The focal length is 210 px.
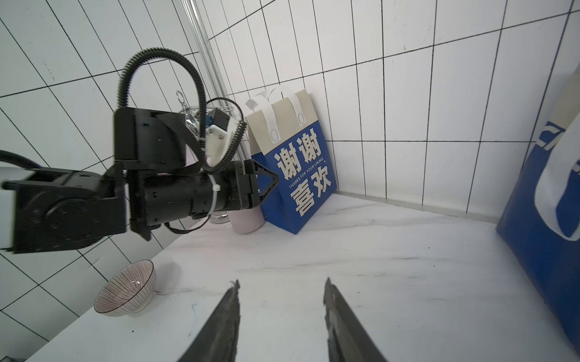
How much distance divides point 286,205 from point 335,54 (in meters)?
0.32

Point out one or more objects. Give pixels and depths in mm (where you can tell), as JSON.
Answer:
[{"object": "striped bowl", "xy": [128, 289]}, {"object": "takeout bag", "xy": [297, 174], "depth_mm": 476}]

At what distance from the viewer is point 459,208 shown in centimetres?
45.1

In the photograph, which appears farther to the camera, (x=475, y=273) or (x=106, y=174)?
(x=475, y=273)

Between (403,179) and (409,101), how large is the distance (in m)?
0.17

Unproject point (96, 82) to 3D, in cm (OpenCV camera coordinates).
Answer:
(-46.8, -22.2, 47.2)

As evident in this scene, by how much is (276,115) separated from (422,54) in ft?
0.91

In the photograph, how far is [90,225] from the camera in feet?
0.61

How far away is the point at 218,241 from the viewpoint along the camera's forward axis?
54.3cm

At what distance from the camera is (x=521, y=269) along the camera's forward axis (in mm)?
325

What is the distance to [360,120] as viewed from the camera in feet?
1.59

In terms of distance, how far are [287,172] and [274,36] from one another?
323mm

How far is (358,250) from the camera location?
418mm

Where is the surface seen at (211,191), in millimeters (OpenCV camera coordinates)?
(-106, 13, 271)

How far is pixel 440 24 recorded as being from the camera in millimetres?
334

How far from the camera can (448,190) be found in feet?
1.46

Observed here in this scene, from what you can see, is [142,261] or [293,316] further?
[142,261]

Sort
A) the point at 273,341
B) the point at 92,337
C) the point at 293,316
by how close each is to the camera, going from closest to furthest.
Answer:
the point at 273,341
the point at 293,316
the point at 92,337
